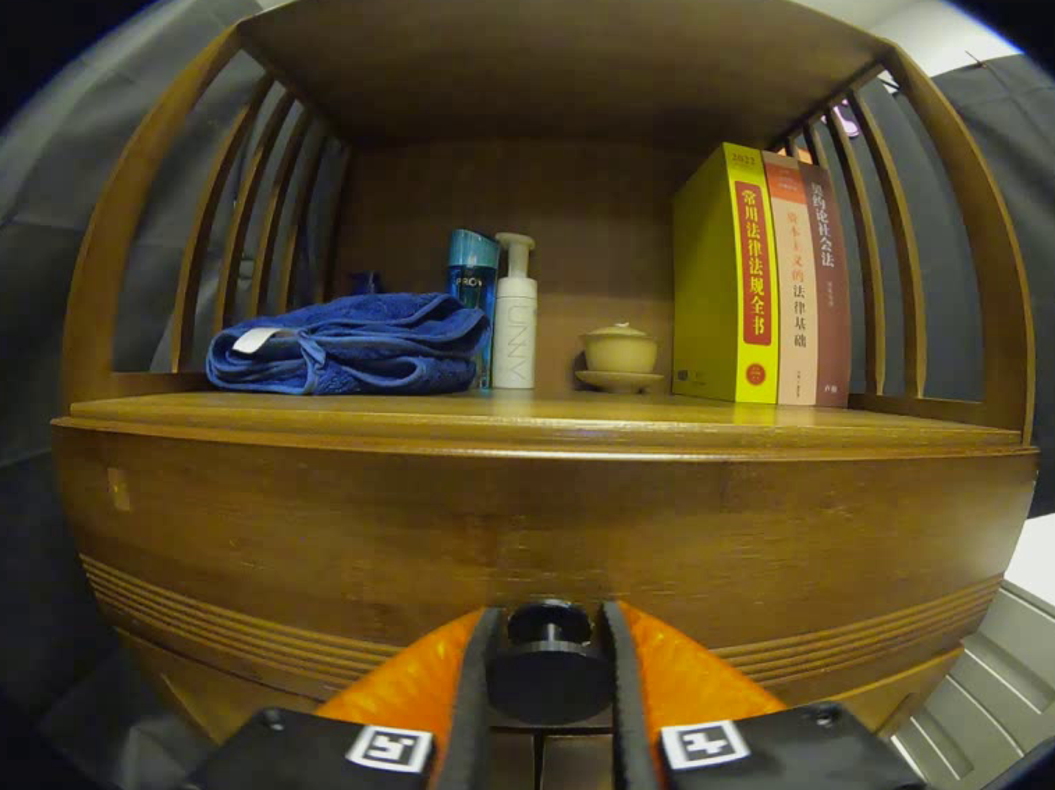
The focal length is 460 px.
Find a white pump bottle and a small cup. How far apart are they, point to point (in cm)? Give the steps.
White pump bottle: pixel (514, 321), depth ≈ 45.1 cm
Small cup: pixel (618, 347), depth ≈ 42.3 cm
Offset in the image plane ≈ 10.8 cm
Depth offset = 45.1 − 42.3 = 2.8 cm
Total distance = √(offset in the image plane² + depth offset²) = √(10.8² + 2.8²) = 11.2 cm
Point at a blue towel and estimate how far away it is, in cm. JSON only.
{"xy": [390, 342], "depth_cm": 24.9}
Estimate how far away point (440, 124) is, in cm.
41.6
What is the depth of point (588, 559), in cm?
14.9
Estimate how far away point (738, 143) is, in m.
0.428
